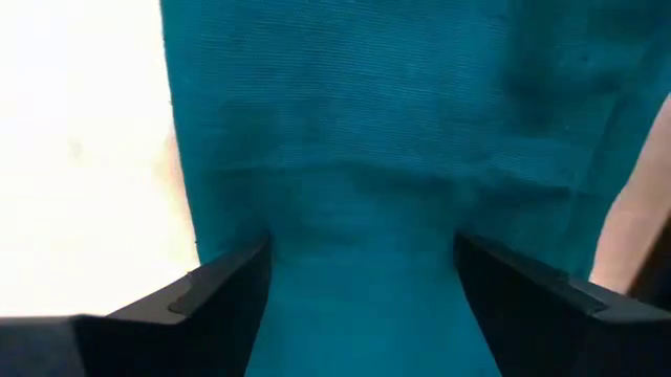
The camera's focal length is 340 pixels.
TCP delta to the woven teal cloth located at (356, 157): 0.2 inches left, 1.2 inches up and 0.1 inches back.
